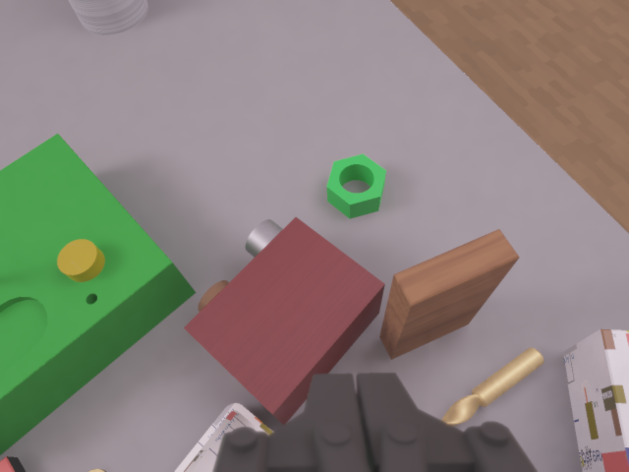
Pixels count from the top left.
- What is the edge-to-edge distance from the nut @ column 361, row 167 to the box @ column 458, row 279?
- About 83 millimeters.
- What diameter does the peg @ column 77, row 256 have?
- About 23 millimeters.
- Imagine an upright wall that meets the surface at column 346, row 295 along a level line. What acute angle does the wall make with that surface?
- About 90 deg.
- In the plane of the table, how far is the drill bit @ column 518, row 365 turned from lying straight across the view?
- About 33 deg.
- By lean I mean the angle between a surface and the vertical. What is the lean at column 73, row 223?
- About 90 deg.
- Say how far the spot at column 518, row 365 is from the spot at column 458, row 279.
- About 107 millimeters.
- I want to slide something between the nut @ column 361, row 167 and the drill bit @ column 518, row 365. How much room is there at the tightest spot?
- About 132 millimeters.
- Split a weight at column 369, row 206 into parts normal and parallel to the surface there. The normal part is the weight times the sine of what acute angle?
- About 0 deg.
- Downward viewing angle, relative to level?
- About 62 deg.
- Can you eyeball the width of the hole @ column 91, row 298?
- About 7 millimeters.
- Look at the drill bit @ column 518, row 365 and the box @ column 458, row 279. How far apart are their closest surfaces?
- About 32 millimeters.
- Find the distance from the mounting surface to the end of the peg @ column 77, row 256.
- About 11 millimeters.
